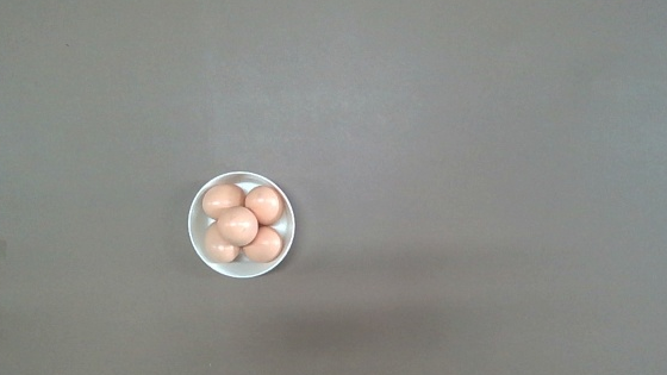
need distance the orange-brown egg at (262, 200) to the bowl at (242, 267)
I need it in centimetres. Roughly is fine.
8 centimetres.

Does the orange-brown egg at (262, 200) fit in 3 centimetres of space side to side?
Nope.

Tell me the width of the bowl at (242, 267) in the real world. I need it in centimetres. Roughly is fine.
12 centimetres.

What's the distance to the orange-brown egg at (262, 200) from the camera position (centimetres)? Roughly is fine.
51 centimetres.

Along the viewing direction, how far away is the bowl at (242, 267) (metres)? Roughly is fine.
0.53 metres.

